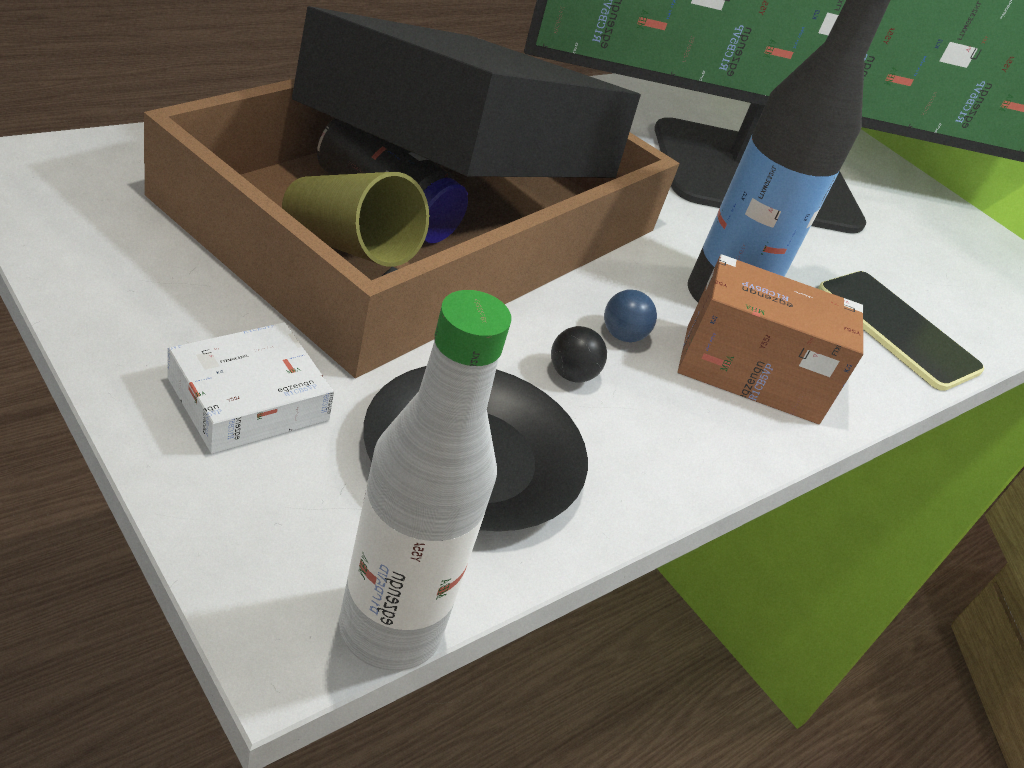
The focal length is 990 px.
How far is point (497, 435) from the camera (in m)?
0.692
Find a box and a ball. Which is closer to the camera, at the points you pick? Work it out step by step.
Box: at (248, 386), depth ≈ 63.6 cm
Ball: at (579, 354), depth ≈ 73.1 cm
Depths: 63.6 < 73.1
Closer: box
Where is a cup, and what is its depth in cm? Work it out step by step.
Location: (380, 216)
Opposite edges: (355, 174), (355, 255)
Size in pixels = 255 - 174 = 81 px
Real size ≈ 5.9 cm
Depth = focal length × real size / size in pixels = 990 × 5.9 / 81 = 72.1 cm
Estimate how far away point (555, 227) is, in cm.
79.8
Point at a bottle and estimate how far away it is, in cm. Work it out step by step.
Location: (427, 494)
Opposite edges: (372, 461), (488, 499)
Size in pixels = √((488 - 372)² + (499 - 461)²) = 122 px
Real size ≈ 5.7 cm
Depth = focal length × real size / size in pixels = 990 × 5.7 / 122 = 46.3 cm
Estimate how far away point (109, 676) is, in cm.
142.0
